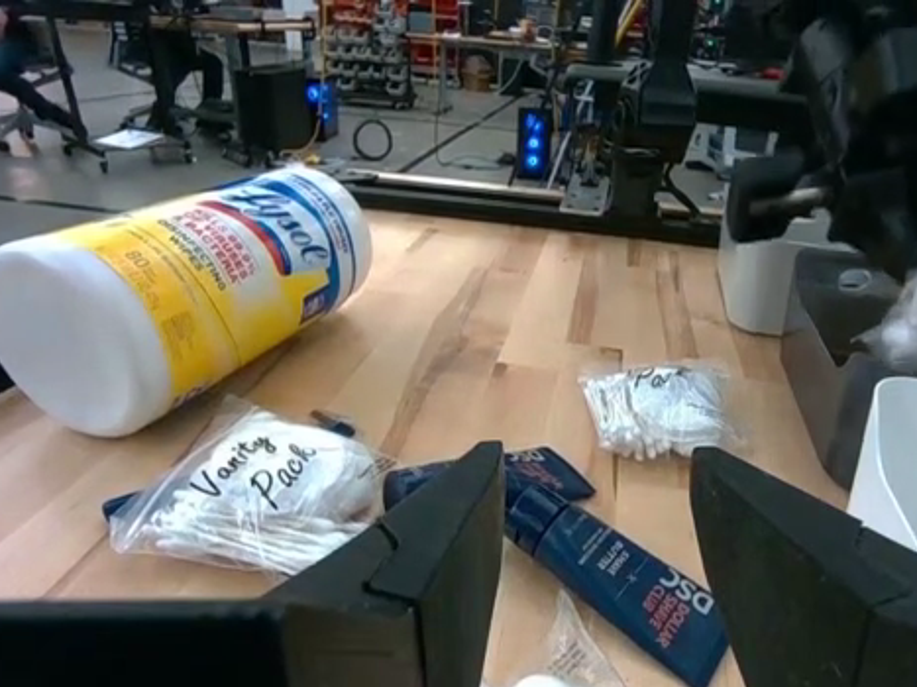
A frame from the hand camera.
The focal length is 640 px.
[request] In a straight line, is the black tube more than 30 cm from where the gripper's fingertips are? (Y/N)
[reply] N
[request] To bring the black tube to the big yellow-and-white canister, should the robot move it toward the left or the right side of the image?
[reply] left
